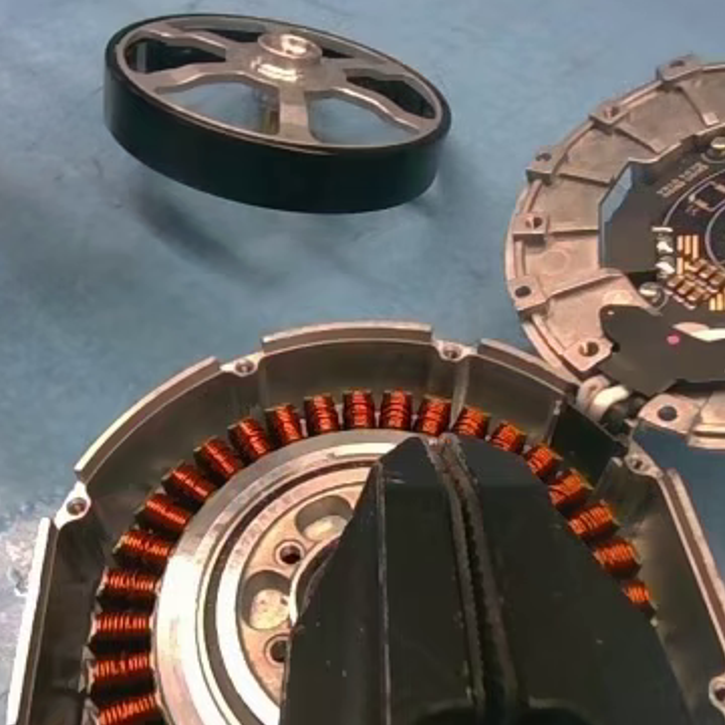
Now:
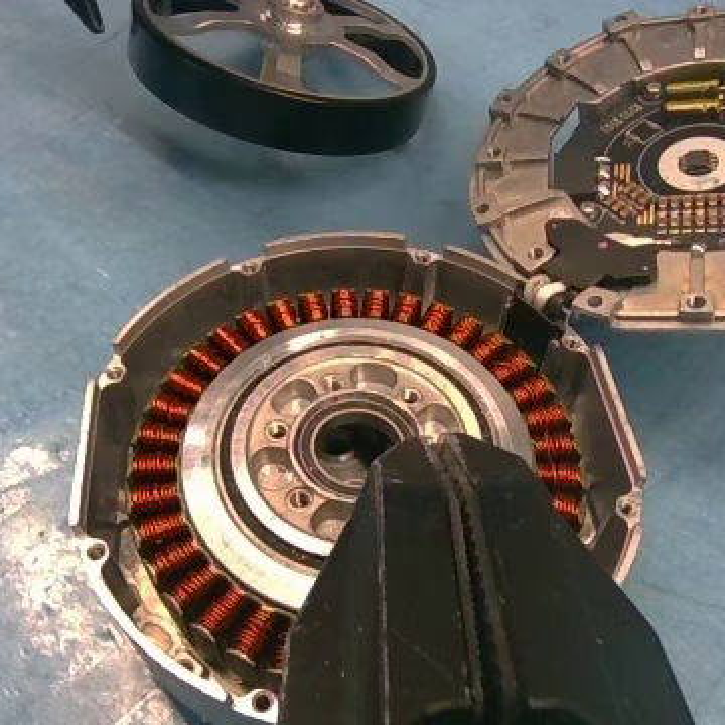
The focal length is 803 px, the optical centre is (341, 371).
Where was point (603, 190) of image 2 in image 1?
[665, 267]
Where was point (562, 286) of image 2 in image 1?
[624, 392]
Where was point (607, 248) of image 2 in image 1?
[678, 344]
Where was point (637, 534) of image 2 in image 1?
out of view
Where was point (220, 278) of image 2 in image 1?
[209, 382]
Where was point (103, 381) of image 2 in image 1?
[62, 518]
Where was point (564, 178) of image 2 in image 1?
[618, 252]
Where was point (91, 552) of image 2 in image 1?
out of view
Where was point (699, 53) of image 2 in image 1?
out of view
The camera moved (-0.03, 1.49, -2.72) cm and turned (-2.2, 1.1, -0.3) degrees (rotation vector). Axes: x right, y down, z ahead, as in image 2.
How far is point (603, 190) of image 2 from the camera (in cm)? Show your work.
In image 1: (665, 267)
Lens distortion: small
Corrected for the turn = (665, 267) rotated by (2.2, -1.1, 0.3) degrees = (650, 238)
Shift in y = 238 - 190 = 48 px
Pixels from centre = 238 - 371 = -133 px
Depth = (focal length * move down - pixels from centre * move ahead) / shift = (803 * 1.49 - (-133) * (-2.72)) / 48 = (1196.47 - 361.76) / 48 = 834.71 / 48 = 17.4 cm
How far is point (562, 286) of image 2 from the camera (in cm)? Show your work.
In image 1: (624, 392)
Lens distortion: small
Corrected for the turn = (624, 392) rotated by (2.2, -1.1, 0.3) degrees = (607, 363)
Shift in y = 363 - 286 = 77 px
Pixels from centre = 363 - 371 = -8 px
Depth = (focal length * move down - pixels from centre * move ahead) / shift = (803 * 1.49 - (-8) * (-2.72)) / 77 = (1196.47 - 21.76) / 77 = 1174.71 / 77 = 15.3 cm
